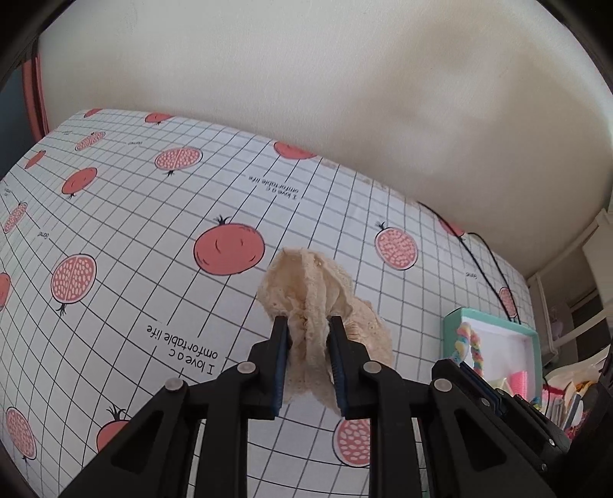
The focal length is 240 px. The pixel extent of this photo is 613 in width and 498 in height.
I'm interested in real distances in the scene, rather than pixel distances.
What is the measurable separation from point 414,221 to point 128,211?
38.6 cm

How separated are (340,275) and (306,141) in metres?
0.37

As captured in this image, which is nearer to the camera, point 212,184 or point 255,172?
point 212,184

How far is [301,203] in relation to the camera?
0.28 m

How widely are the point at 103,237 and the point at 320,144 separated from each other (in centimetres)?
38.2

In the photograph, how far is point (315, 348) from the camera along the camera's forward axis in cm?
10.5

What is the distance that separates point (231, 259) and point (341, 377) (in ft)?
0.55

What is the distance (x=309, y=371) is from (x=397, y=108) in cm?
39.3

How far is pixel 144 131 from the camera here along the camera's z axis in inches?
11.85

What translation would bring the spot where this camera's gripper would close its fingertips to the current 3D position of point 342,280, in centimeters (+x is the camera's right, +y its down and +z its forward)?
(1.8, -2.6, -1.8)

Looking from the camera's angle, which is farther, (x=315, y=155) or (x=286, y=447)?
(x=315, y=155)

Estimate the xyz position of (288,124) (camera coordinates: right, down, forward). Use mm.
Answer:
(-31, -258, 383)

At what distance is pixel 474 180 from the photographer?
0.34 metres

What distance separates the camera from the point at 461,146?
305mm

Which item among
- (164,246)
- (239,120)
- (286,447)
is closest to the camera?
(286,447)

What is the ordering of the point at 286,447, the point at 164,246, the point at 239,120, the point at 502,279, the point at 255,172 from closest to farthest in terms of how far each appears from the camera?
the point at 286,447 < the point at 164,246 < the point at 255,172 < the point at 502,279 < the point at 239,120

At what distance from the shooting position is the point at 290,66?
29.4 cm

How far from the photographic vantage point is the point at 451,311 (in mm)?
249

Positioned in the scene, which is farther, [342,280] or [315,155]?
[315,155]

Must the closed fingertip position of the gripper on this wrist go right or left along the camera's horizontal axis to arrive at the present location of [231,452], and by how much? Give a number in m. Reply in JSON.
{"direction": "left", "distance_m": 0.018}

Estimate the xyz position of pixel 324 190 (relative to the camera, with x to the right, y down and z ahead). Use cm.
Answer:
(2.6, -9.8, 30.5)

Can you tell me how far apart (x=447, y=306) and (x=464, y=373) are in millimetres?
162

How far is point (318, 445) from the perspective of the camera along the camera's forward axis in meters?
0.14

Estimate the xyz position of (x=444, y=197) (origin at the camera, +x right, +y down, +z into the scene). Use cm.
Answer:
(27.4, -12.9, 39.1)

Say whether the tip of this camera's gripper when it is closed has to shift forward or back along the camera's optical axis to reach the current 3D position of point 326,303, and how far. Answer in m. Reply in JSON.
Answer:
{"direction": "back", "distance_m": 0.022}

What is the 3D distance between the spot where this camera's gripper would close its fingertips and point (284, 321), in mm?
26

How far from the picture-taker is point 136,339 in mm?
152
